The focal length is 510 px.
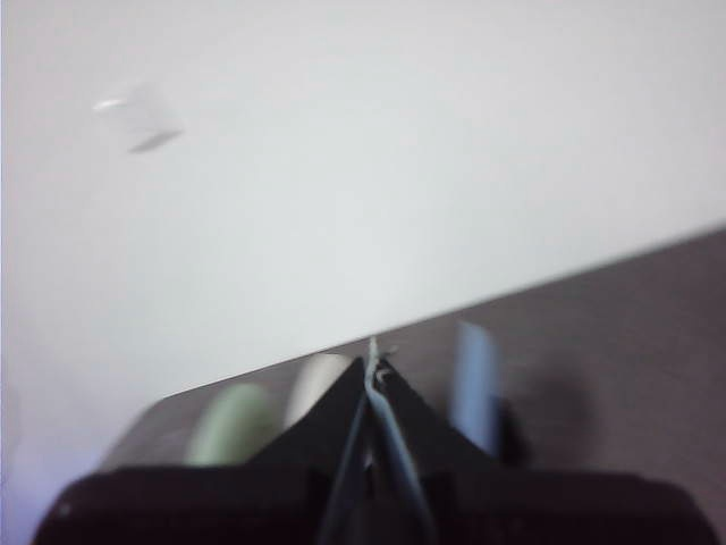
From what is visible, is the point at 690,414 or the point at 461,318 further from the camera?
the point at 461,318

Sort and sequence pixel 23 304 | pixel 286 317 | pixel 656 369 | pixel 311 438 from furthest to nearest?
1. pixel 23 304
2. pixel 286 317
3. pixel 656 369
4. pixel 311 438

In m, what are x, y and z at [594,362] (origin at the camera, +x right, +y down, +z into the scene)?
(0.265, 0.109, 0.610)

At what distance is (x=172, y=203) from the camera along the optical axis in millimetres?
859

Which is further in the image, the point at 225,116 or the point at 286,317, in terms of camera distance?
the point at 286,317

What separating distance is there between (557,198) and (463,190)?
137 millimetres

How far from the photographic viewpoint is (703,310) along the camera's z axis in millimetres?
602

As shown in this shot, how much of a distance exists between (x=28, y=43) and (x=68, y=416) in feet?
2.565

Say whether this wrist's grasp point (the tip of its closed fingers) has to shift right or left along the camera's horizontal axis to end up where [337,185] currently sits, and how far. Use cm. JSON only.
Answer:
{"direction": "left", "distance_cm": 5.4}

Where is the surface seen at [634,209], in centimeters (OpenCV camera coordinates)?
(38.0, -8.9, 74.5)

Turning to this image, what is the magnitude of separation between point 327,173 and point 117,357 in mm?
617

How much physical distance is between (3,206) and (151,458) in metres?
0.519

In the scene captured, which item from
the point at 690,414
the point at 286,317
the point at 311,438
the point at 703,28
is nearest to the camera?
the point at 311,438

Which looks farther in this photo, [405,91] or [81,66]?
[81,66]

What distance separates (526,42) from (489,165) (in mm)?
166

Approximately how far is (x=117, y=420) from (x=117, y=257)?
1.394ft

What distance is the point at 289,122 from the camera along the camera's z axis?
2.485ft

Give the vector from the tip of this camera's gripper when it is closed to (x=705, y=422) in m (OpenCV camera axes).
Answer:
(0.310, 0.116, 0.344)

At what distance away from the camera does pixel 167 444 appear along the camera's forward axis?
3.059ft

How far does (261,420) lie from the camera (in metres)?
0.620

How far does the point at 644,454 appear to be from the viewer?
478mm

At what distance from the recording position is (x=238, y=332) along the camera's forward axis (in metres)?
0.980

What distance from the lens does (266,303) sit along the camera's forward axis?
0.937m

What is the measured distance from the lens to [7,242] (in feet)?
3.097

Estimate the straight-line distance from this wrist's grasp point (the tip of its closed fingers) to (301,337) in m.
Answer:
0.849

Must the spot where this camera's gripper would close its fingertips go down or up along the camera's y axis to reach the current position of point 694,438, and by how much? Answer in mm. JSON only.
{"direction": "down", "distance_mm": 128}

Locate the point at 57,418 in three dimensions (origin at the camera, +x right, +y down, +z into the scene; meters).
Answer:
(-0.707, 0.331, 1.153)
